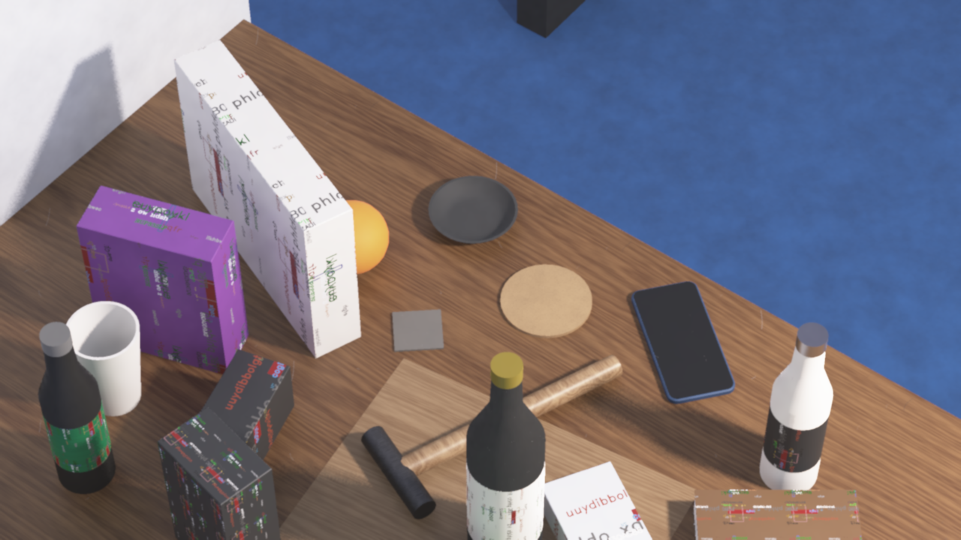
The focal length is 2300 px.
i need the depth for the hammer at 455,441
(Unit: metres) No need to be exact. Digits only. 2.4
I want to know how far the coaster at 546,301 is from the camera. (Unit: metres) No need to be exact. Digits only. 2.5
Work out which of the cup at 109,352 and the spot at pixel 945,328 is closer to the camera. cup at 109,352
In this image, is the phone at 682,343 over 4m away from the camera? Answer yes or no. No
